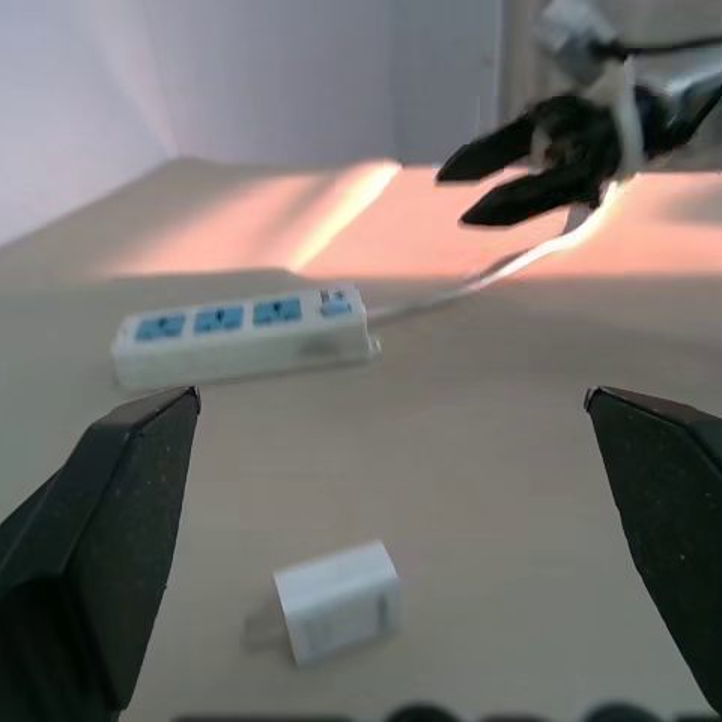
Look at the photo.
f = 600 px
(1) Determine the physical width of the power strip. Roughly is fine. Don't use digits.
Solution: two inches
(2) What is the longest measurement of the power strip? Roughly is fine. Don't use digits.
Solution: seven inches
